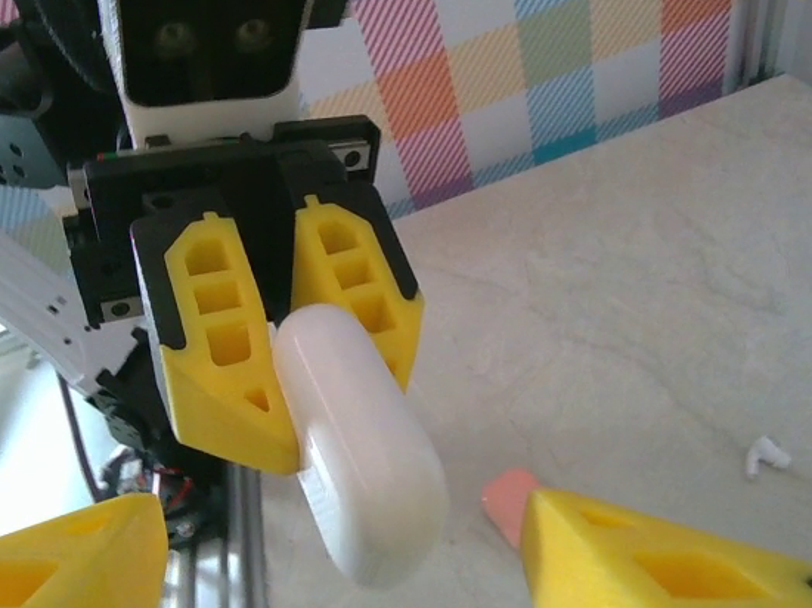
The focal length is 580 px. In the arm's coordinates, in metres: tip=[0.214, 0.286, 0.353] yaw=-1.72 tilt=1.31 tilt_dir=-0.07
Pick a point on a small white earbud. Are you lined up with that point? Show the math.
Small white earbud: pixel (765, 456)
Spot straight below the gripper: (368, 566)
Offset right in the picture ≈ 0.207 m
Offset up in the picture ≈ 0.179 m
Picture right, in the arm's axes = (cos(yaw), sin(yaw)) = (cos(-1.72), sin(-1.72)) = (-0.149, -0.989)
Picture up, in the arm's axes = (-sin(yaw), cos(yaw)) = (0.989, -0.149)
Move = offset right × picture right + offset up × picture up = 0.207 × (-0.149, -0.989) + 0.179 × (0.989, -0.149) = (0.146, -0.231) m
Goal = tip + move = (0.214, 0.286) + (0.146, -0.231) = (0.360, 0.055) m
Distance to move = √(0.146² + (-0.231)²) = 0.273 m
Lined up (within 0.02 m)? 0.273 ≥ 0.02, so no
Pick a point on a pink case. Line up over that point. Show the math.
Pink case: pixel (510, 499)
Spot straight below the gripper: (368, 566)
Offset right in the picture ≈ 0.034 m
Offset up in the picture ≈ 0.174 m
Picture right, in the arm's axes = (cos(yaw), sin(yaw)) = (cos(-1.72), sin(-1.72)) = (-0.149, -0.989)
Picture up, in the arm's axes = (-sin(yaw), cos(yaw)) = (0.989, -0.149)
Move = offset right × picture right + offset up × picture up = 0.034 × (-0.149, -0.989) + 0.174 × (0.989, -0.149) = (0.167, -0.060) m
Goal = tip + move = (0.214, 0.286) + (0.167, -0.060) = (0.381, 0.226) m
Distance to move = √(0.167² + (-0.060)²) = 0.177 m
Lined up to begin with (within 0.02 m)? 0.177 ≥ 0.02, so no
